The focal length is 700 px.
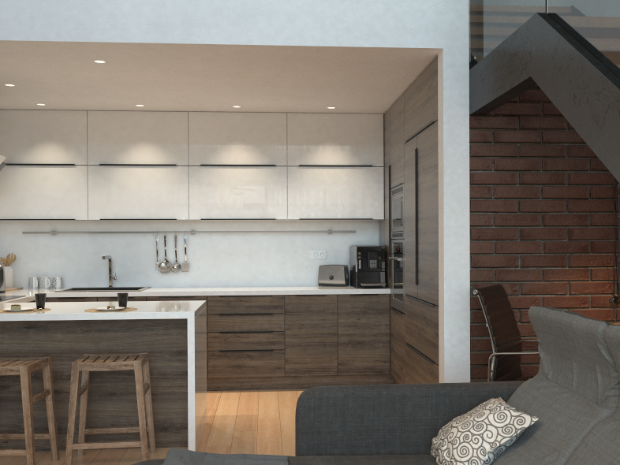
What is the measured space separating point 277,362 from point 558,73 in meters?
3.71

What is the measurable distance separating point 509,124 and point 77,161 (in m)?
3.71

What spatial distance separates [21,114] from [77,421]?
3.01m

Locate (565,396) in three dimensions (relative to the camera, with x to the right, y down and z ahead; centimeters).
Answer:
(92, 59, 248)

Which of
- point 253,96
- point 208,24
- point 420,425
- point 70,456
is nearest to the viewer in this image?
point 420,425

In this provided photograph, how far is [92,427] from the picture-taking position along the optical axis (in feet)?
13.9

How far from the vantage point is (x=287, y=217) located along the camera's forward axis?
6198 mm

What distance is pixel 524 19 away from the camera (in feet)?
11.2

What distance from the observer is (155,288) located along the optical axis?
6.16m

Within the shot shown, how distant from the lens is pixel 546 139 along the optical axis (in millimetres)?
4206

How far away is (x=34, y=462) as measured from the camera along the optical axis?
12.2ft

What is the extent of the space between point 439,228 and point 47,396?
2.49 m

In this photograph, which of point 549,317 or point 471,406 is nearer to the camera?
point 549,317

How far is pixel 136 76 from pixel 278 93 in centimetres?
110

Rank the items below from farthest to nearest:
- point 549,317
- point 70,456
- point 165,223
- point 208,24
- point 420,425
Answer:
point 165,223, point 208,24, point 70,456, point 420,425, point 549,317

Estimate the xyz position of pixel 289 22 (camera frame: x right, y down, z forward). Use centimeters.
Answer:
(-12, -123, 412)

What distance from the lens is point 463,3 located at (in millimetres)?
4185

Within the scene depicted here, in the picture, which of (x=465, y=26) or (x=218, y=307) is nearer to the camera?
(x=465, y=26)

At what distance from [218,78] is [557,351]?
317 cm

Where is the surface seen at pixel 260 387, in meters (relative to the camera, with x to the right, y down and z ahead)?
(-0.42, 1.31, 5.92)

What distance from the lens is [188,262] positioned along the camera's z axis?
6.44 m

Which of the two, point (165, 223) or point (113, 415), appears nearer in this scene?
point (113, 415)

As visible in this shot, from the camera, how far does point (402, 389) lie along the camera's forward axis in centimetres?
282
